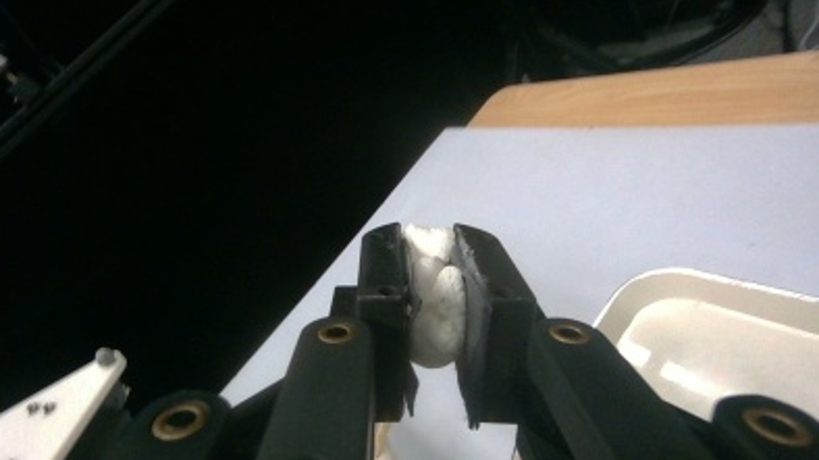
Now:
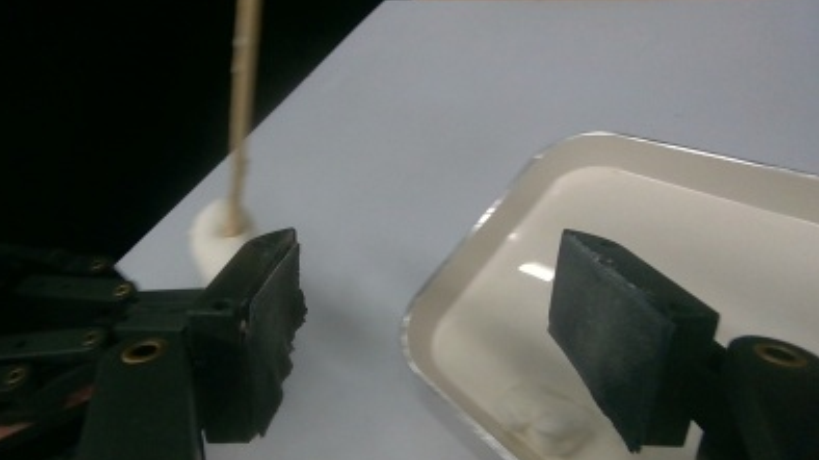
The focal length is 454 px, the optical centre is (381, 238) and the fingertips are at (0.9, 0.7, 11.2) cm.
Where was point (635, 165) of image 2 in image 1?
[715, 299]
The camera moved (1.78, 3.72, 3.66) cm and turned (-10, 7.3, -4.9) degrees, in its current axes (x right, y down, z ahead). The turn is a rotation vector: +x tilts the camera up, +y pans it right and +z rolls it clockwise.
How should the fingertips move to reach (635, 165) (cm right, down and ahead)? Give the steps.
In image 1: (715, 299)
Lens distortion: small
With the camera's turn undone = (715, 299) rotated by (10, -7.3, 4.9) degrees = (627, 241)
Shift in y = 241 − 165 = 76 px
Pixels from centre = 241 − 238 = 3 px
Depth = (focal length × move down − pixels from centre × move ahead) / shift = (454 × 3.72 − 3 × 3.66) / 76 = (1688.88 − 10.98) / 76 = 1677.9 / 76 = 22.1 cm
Right of the camera = (x − centre x) × depth / focal length = (635 − 381) × 22.1 / 454 = 12.4 cm
Down from the camera = (y − centre y) × depth / focal length = (165 − 238) × 22.1 / 454 = -3.6 cm
From the fingertips = (right, down, depth) − fingertips = (12.4, -3.6, 22.1) − (0.9, 0.7, 11.2) = (11.5, -4.3, 10.9) cm
Between the fingers? no
